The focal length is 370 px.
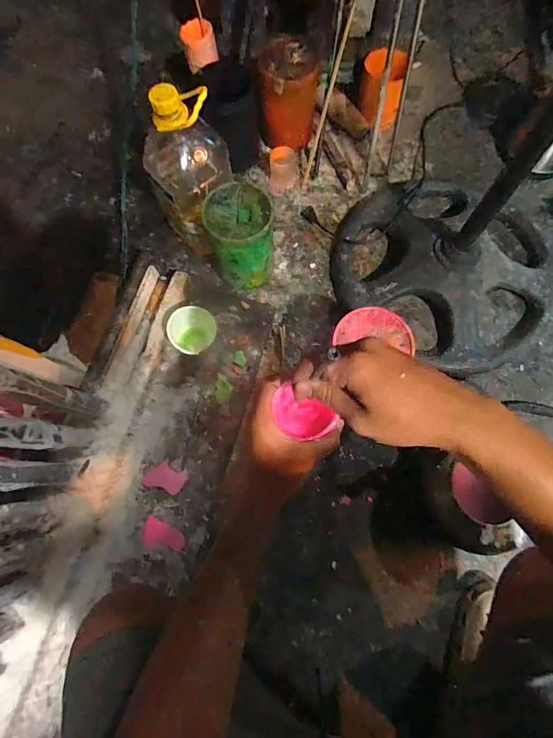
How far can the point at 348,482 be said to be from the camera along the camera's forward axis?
0.741 meters

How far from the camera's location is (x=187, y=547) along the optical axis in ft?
2.266

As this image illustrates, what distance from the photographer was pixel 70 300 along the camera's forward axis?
3.269 ft

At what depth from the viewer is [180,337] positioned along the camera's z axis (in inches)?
29.28

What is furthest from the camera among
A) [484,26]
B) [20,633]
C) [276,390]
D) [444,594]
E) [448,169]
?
[484,26]

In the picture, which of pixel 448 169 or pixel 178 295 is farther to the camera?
pixel 448 169

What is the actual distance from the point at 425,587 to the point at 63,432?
2.232 ft

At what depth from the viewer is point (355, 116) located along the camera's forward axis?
3.160 feet

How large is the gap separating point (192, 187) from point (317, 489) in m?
0.620

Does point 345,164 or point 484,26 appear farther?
point 484,26

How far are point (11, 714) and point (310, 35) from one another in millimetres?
1447

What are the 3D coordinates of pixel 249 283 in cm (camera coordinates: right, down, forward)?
(-6.0, -18.7, 82.3)

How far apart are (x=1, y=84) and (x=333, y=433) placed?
154.7 cm

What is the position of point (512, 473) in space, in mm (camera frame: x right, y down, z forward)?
(175, 77, 278)

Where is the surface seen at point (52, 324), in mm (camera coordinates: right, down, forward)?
(-587, -116, 982)

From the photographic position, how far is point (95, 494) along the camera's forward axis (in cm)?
66.8

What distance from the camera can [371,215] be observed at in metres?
0.896

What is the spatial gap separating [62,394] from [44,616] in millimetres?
382

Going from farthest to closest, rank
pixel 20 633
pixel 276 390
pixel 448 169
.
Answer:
1. pixel 448 169
2. pixel 20 633
3. pixel 276 390

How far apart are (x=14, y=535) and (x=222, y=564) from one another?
0.340m

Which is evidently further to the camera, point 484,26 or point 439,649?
point 484,26

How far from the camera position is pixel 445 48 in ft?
3.433

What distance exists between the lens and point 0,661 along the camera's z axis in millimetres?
578
